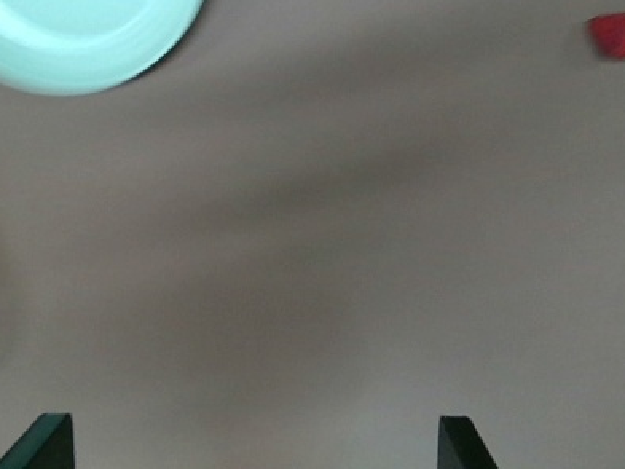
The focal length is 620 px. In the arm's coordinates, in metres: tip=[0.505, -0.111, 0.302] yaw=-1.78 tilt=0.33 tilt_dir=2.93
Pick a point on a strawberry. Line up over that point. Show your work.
Strawberry: at (619, 35)
Spot straight below the gripper: (280, 110)
Error right in the picture: about 0.226 m
Error up in the picture: about 0.051 m
Picture right, in the arm's axes = (cos(yaw), sin(yaw)) = (cos(-1.78), sin(-1.78)) = (-0.208, -0.978)
Picture up, in the arm's axes = (-sin(yaw), cos(yaw)) = (0.978, -0.208)
Move = error right * picture right + error up * picture up = 0.226 * (-0.208, -0.978) + 0.051 * (0.978, -0.208) = (0.003, -0.232) m
Target = tip + move = (0.505, -0.111) + (0.003, -0.232) = (0.508, -0.343) m
Length of the move = sqrt(0.003^2 + (-0.232)^2) = 0.232 m
Lined up already (within 0.02 m)? 0.232 >= 0.02, so no
